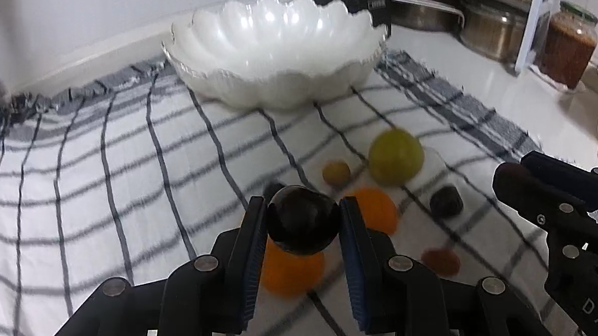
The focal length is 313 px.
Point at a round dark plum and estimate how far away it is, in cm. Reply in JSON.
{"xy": [303, 221], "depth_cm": 10.7}
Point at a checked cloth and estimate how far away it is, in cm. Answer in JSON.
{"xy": [103, 187], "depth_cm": 25.3}
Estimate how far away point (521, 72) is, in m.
0.45
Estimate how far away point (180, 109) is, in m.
0.35
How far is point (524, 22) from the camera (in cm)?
41.1
